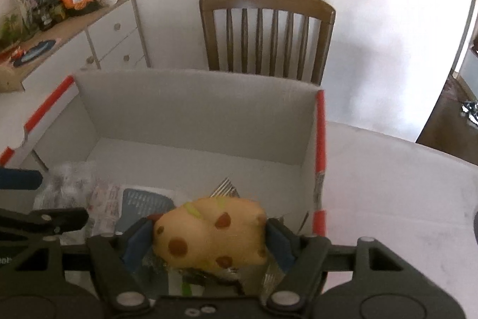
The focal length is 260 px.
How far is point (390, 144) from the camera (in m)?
0.293
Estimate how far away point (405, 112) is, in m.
0.882
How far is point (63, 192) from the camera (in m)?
0.211
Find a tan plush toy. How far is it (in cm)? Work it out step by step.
Pixel: (211, 235)
Edges: (153, 235), (264, 234)
Apparent span = sqrt((264 - 153)^2 + (235 - 234)^2) = 111 px
Actual span ≈ 5.6 cm
Distance = focal length * actual span / apparent span = 260 * 5.6 / 111 = 13.1 cm
